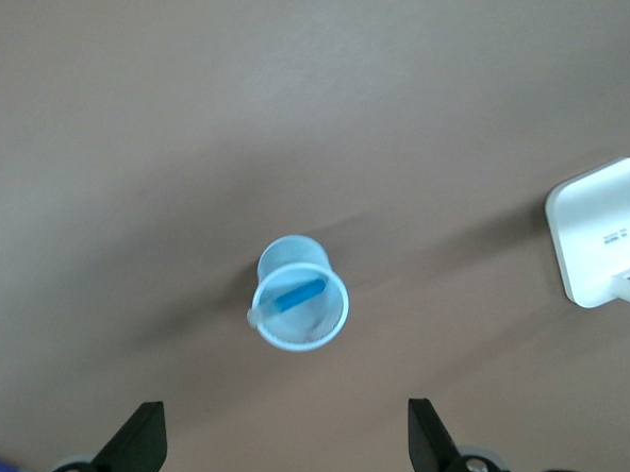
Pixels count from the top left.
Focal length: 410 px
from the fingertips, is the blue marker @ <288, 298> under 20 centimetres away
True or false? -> False
